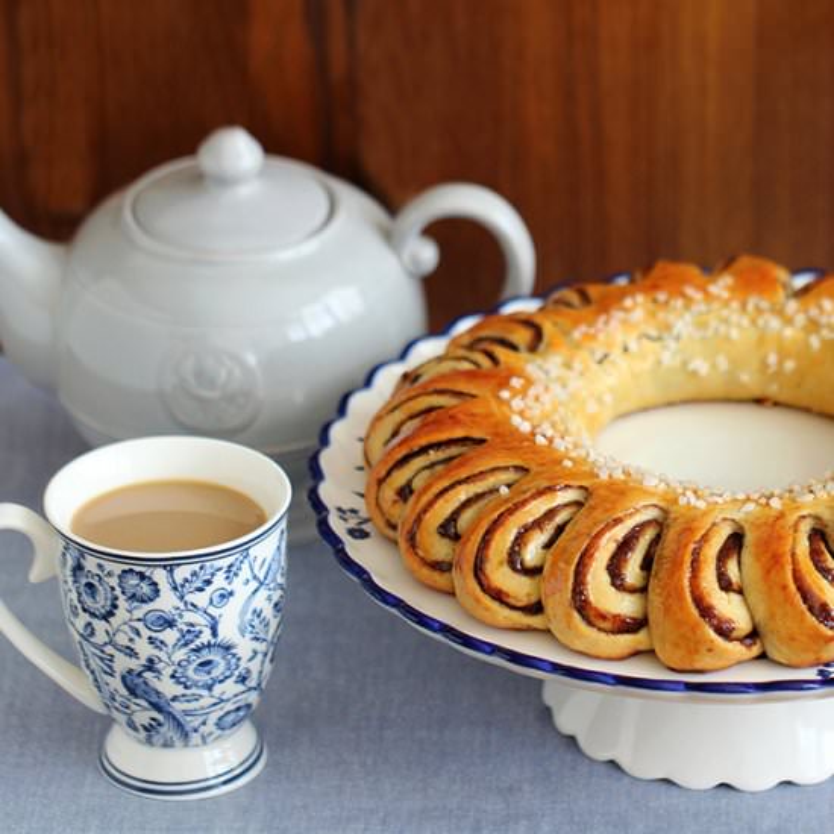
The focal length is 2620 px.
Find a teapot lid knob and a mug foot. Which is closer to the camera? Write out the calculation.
Teapot lid knob: pixel (231, 155), depth ≈ 109.9 cm
Mug foot: pixel (182, 765), depth ≈ 97.9 cm
Compare the depths: 97.9 < 109.9
Answer: mug foot
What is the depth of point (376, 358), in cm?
112.7
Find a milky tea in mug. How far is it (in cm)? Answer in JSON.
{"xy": [167, 516], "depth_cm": 97.1}
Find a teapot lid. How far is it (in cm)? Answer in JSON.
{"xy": [228, 202], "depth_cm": 111.1}
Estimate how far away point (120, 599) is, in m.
0.936
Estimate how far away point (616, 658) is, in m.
0.928
